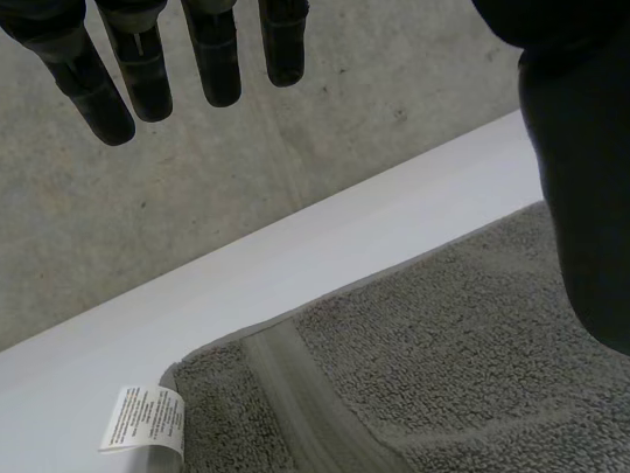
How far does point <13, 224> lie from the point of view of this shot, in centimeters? 56 centimeters
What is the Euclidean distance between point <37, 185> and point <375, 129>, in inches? 19 inches
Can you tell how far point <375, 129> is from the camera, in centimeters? 74 centimeters
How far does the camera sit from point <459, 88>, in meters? 0.79 meters
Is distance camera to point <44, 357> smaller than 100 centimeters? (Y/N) Y
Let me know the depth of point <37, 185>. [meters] 0.56 meters
